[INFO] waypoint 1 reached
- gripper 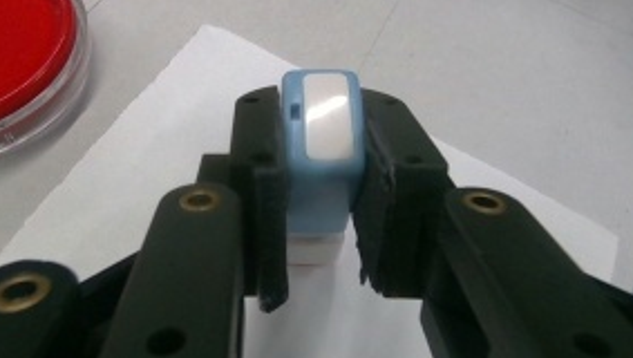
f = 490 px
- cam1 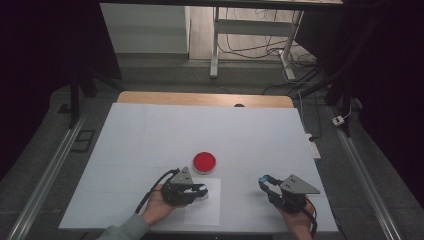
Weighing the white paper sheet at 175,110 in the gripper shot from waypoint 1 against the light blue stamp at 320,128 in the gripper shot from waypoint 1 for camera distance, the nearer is the light blue stamp.
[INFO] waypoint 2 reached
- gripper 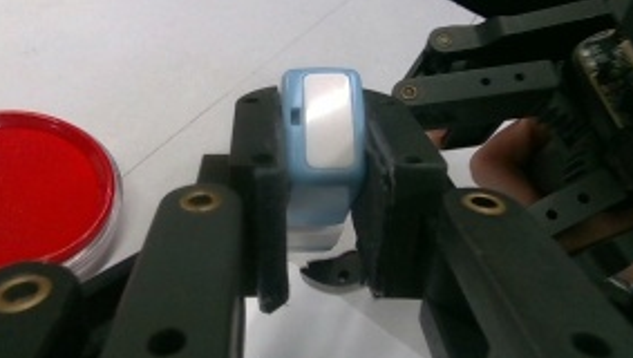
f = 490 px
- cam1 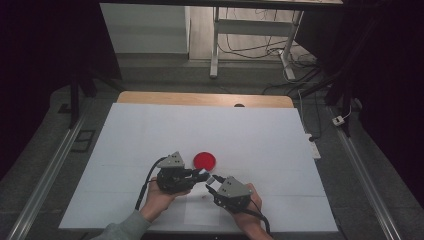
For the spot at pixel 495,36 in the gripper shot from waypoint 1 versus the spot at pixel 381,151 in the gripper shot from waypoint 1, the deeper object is the spot at pixel 495,36 in the gripper shot from waypoint 1.
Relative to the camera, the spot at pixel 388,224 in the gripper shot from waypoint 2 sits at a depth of 0.09 m.
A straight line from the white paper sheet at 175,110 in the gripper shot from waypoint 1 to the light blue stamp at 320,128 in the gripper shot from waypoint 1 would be 0.07 m long.
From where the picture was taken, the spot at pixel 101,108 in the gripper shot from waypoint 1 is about 0.14 m away.
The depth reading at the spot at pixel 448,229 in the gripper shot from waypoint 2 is 0.08 m.
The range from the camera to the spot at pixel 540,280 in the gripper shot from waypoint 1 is 0.06 m.
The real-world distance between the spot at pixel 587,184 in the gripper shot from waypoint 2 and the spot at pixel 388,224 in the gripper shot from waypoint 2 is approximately 0.08 m.
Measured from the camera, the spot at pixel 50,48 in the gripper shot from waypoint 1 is 0.13 m away.
